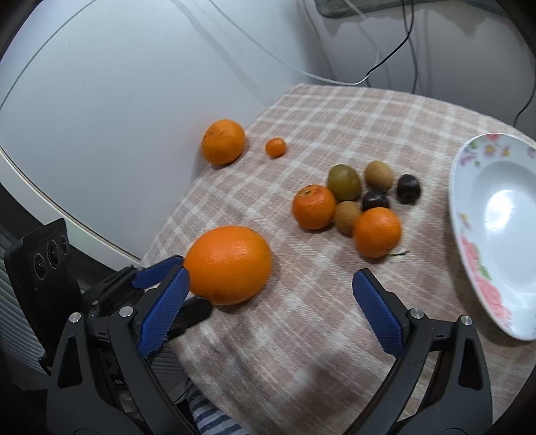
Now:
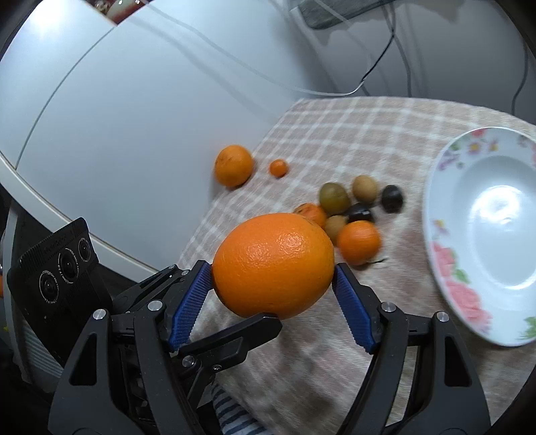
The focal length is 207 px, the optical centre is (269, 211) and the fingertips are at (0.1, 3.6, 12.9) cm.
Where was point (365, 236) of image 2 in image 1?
[389, 224]
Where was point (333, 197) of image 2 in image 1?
[346, 181]
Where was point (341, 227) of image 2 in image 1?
[357, 213]
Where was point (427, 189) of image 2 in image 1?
[451, 181]
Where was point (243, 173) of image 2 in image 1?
[234, 150]
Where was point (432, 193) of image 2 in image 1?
[456, 186]
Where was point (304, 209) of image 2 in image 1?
[312, 191]
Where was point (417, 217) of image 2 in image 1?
[433, 211]
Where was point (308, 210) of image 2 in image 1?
[317, 192]
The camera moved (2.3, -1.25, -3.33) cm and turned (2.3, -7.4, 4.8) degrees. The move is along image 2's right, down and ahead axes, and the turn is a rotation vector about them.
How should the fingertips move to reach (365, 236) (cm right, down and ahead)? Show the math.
Match in image 1: (389, 224)
Lens distortion: too large to triangulate
Estimated depth ≈ 14.1 cm
Right of the camera ≈ 7.1 cm
Down from the camera ≈ 1.9 cm
Offset = (right, down, depth) - fingertips = (7.1, 1.9, 14.1) - (0.1, 3.6, 12.9) = (7.0, -1.7, 1.2) cm
Between the fingers? no
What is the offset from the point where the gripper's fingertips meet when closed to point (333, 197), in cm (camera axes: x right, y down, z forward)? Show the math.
Match in image 1: (346, 181)
Lens distortion: small
Corrected for the turn = (346, 181) rotated by (-2.3, 7.4, -4.8) degrees = (375, 180)
Disparity in x = 375 - 333 = 42 px
Pixels from centre = 375 - 269 = 106 px
Depth = (focal length × move right - pixels from centre × move ahead) / disparity = (207 × 2.3 - 106 × (-3.33)) / 42 = (476.1 - (-352.98)) / 42 = 829.08 / 42 = 19.7 cm
Right of the camera ≈ 6.3 cm
Down from the camera ≈ -1.3 cm
Offset = (right, down, depth) - fingertips = (6.3, -1.3, 19.7) - (0.1, 3.6, 12.9) = (6.2, -4.9, 6.8) cm
Between the fingers? no
